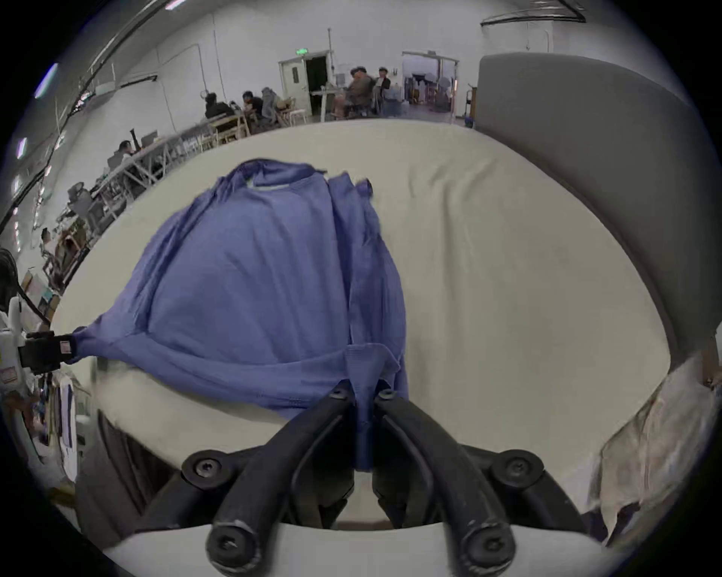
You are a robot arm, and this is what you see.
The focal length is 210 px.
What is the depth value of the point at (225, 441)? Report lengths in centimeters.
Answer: About 12.1 cm
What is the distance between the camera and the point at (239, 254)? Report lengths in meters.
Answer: About 0.233 m
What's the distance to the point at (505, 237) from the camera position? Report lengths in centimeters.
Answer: About 25.7 cm
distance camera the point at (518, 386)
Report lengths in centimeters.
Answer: About 13.7 cm
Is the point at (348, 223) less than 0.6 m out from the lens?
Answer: Yes
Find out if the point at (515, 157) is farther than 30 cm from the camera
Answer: Yes
